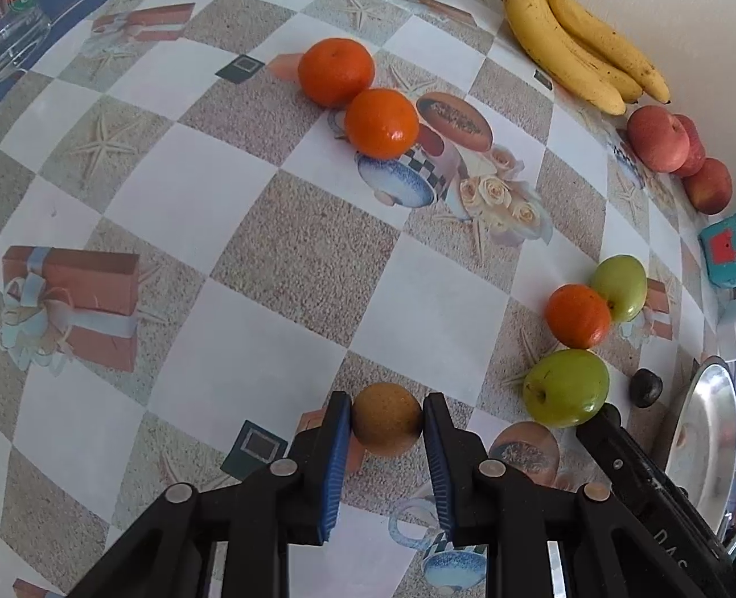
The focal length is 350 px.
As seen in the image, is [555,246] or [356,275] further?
[555,246]

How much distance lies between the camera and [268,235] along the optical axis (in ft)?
0.47

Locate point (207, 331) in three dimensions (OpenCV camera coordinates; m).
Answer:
(-0.064, 0.012, 0.129)

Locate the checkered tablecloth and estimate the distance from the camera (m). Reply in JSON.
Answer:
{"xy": [275, 250], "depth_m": 0.143}

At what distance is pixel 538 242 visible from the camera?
18.4cm

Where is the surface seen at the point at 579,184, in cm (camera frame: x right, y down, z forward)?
(15.0, -8.3, 20.7)

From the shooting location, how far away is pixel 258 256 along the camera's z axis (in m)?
0.14

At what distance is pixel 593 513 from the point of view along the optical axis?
0.05 meters

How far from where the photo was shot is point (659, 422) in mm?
190

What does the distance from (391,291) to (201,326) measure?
8.2cm

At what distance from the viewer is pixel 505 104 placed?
0.20 meters

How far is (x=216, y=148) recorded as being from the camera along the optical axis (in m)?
0.15

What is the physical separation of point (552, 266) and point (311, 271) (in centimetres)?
13.7

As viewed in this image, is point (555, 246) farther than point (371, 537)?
Yes

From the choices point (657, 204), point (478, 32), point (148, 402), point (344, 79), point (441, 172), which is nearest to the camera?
point (148, 402)

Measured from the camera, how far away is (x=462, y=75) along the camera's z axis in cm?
20.0

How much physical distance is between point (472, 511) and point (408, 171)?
15.5 cm

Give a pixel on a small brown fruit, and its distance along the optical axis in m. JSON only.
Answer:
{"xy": [387, 418], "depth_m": 0.108}

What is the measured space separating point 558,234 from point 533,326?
6.5cm
